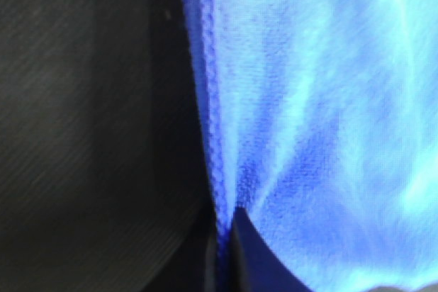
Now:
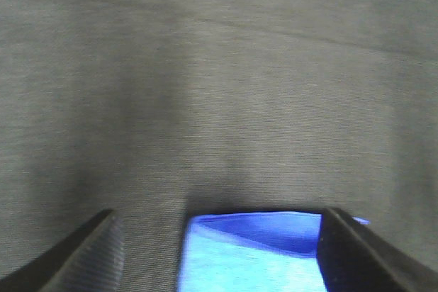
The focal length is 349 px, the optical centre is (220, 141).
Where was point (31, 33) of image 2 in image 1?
out of view
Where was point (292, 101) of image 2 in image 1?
out of view
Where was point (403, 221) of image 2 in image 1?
out of view
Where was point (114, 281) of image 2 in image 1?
on the gripper
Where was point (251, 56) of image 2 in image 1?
out of view
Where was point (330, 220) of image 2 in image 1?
on the gripper
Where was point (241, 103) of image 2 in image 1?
out of view
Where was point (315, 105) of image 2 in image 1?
out of view
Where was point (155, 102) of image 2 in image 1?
out of view
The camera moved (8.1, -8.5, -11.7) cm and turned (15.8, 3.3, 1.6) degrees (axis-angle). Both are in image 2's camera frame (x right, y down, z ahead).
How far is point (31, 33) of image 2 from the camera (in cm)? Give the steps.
Match in image 1: out of view, so can't triangulate
Depth ≈ 22.8 cm
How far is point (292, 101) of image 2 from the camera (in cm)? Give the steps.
Match in image 1: out of view, so can't triangulate
Depth ≈ 29.8 cm
